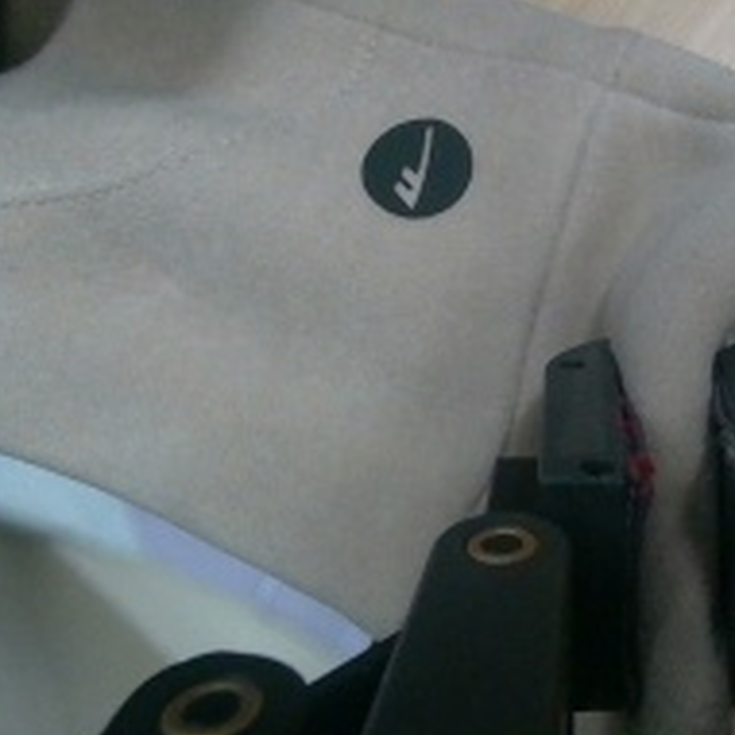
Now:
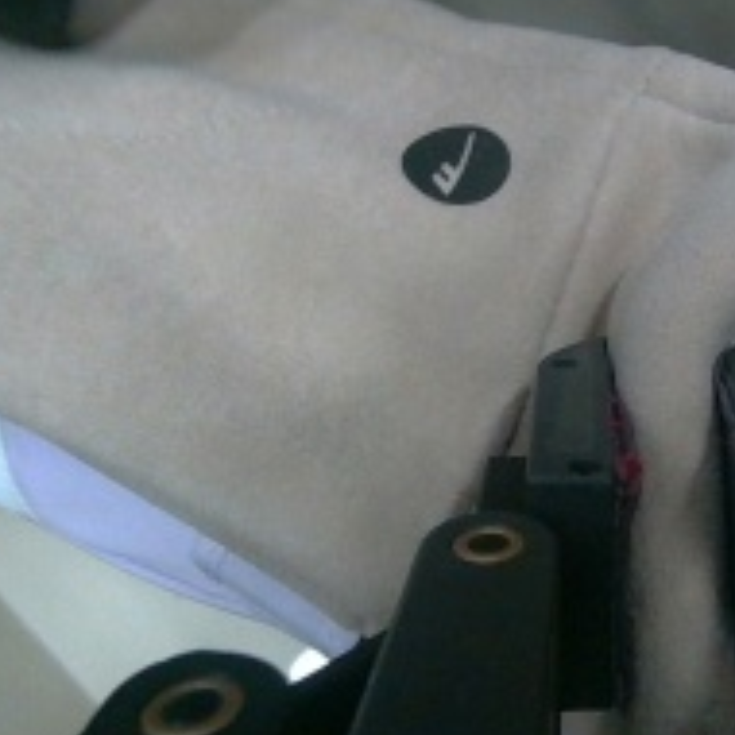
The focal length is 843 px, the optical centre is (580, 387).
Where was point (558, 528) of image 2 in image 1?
on the gripper
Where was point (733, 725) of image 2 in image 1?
moved
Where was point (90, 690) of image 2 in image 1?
hidden
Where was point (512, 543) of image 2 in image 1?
on the gripper
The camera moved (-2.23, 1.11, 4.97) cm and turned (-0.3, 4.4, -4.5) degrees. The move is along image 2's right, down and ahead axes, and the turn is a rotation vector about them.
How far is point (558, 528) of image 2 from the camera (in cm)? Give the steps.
In image 1: it moves with the camera, so can't triangulate
Estimated depth ≈ 7.6 cm
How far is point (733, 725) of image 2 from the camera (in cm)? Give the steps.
In image 1: it moved, so can't triangulate
Estimated depth ≈ 8.3 cm
